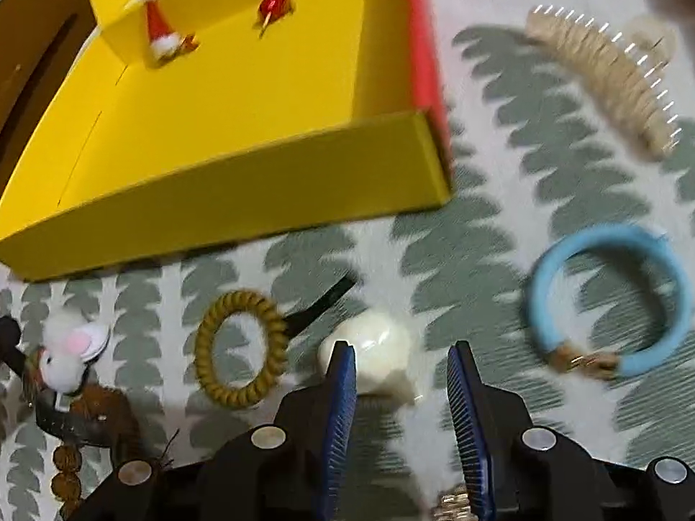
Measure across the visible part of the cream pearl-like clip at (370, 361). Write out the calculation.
Real size ≈ 3.2 cm
Endpoints: (363, 395), (383, 311)
Size in the image = √((383 - 363)² + (395 - 311)²) = 86 px
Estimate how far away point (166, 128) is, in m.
0.287
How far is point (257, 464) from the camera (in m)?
0.069
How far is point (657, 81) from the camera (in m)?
0.172
